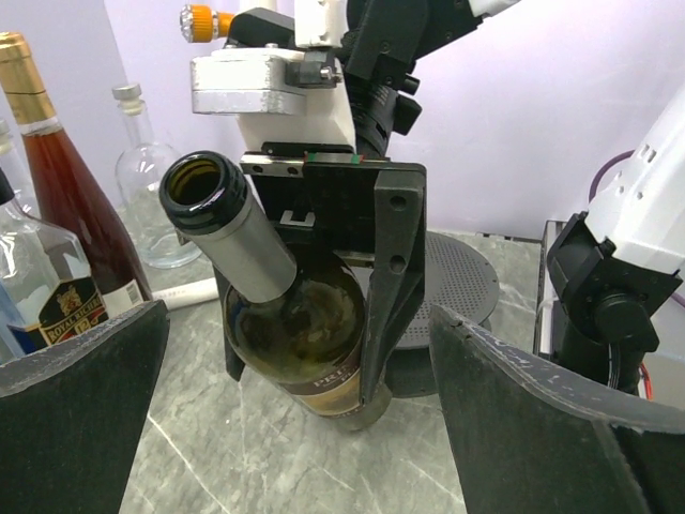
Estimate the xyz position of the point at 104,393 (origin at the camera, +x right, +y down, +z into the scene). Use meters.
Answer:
(-0.055, 0.032, 0.103)

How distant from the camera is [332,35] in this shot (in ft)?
0.611

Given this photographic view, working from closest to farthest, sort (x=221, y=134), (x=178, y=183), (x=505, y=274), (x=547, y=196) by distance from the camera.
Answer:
(x=178, y=183), (x=505, y=274), (x=547, y=196), (x=221, y=134)

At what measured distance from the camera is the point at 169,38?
0.728 metres

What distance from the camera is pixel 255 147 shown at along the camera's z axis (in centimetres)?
24.5

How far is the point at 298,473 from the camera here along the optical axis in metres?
0.372

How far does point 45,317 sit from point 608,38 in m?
0.630

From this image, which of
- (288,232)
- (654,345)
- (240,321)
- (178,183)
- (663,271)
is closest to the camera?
(178,183)

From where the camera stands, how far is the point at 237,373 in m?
0.270

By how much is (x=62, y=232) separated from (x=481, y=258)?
391 mm

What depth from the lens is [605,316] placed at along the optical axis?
344mm

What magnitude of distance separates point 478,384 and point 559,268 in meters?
0.310

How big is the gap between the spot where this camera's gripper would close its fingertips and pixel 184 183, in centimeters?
5.9

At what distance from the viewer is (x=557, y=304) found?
51.6 cm

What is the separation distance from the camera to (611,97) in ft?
1.857

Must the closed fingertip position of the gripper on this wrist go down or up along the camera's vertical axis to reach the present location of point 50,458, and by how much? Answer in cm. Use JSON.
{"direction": "down", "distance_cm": 1.9}

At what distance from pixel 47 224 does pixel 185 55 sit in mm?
504

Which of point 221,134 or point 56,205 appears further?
point 221,134

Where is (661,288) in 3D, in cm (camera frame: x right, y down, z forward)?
(22.7, 2.3, 34.0)

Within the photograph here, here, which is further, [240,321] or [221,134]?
[221,134]

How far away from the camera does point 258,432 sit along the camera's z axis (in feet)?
1.337

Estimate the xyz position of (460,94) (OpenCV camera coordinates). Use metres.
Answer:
(0.156, -0.215, 0.622)

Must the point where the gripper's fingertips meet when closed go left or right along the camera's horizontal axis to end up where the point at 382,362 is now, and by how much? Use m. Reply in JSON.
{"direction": "right", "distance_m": 0.037}

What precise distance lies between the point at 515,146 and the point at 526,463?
61.3cm

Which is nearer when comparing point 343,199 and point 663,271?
point 343,199

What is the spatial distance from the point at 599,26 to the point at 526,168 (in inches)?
7.18

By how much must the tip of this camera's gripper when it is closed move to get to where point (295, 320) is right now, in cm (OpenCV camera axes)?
(-0.7, 1.2, 6.9)
